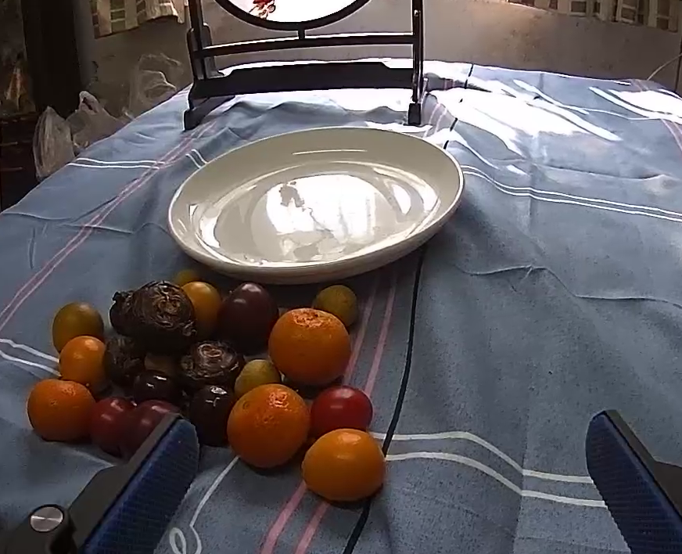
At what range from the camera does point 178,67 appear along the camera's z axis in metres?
1.42

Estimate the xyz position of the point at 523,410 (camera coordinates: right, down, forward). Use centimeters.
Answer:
(9.7, 7.2, 23.9)

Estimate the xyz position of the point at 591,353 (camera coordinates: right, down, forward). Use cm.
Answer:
(15.0, 4.6, 25.9)

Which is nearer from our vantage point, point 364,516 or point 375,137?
point 364,516

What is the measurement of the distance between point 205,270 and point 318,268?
117 mm

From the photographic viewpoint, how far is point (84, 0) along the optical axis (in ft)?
4.52

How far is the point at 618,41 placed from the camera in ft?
3.41

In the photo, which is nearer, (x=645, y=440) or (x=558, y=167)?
(x=645, y=440)

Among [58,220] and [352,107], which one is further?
[352,107]

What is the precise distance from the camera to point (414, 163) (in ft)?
1.49

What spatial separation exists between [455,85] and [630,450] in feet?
2.46

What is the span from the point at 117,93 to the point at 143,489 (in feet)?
5.72

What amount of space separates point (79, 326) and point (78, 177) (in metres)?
0.36

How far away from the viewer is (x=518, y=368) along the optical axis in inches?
10.36

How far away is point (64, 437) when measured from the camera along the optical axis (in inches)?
9.08

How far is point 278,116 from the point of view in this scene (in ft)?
2.19

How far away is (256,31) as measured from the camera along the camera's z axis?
135.1 cm

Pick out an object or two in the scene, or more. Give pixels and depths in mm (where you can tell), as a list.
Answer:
- thin black cable (407, 362)
- tangerine (342, 465): 201 mm
